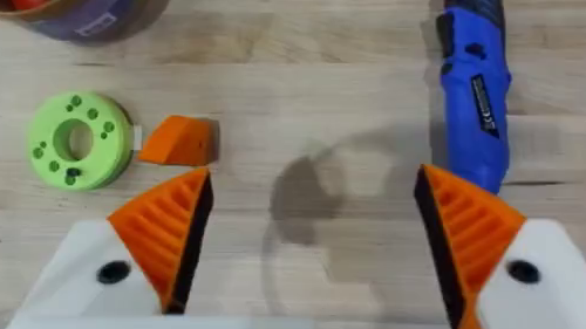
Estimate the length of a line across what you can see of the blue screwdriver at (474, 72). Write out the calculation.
True size: about 5.1 cm
Edges: (441, 75), (508, 70)
Size in pixels = sqrt((508 - 441)^2 + (75 - 70)^2) = 67 px
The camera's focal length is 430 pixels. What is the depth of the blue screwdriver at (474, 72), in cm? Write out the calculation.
Depth = focal length * true size / size in pixels = 430 * 5.1 / 67 = 32.7 cm
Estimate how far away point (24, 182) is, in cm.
39.9
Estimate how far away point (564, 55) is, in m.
0.368
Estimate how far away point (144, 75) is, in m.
0.395
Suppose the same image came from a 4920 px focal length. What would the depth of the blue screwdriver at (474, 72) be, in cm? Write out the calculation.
Depth = focal length * true size / size in pixels = 4920 * 5.1 / 67 = 374.5 cm
